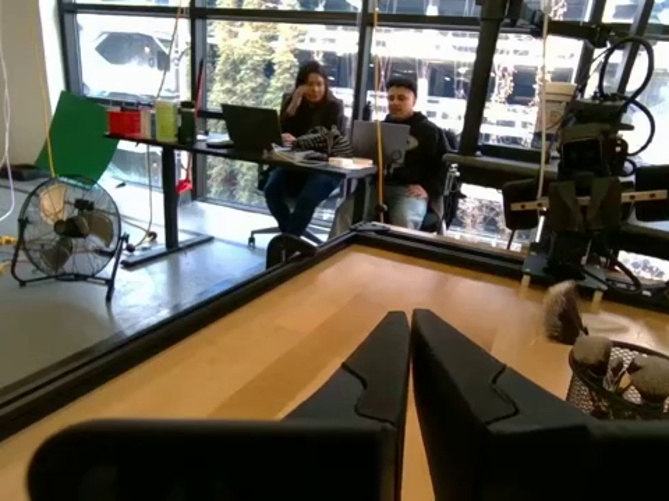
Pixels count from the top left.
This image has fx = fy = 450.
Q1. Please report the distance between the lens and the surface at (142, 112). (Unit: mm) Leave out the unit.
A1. 2594

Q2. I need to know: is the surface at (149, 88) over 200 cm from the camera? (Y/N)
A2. Y

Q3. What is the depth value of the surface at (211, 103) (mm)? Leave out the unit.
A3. 3955

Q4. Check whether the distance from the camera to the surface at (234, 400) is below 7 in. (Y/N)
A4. N

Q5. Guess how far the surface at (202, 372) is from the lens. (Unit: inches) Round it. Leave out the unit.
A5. 17

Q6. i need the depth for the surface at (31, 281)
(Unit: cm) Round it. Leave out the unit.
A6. 263

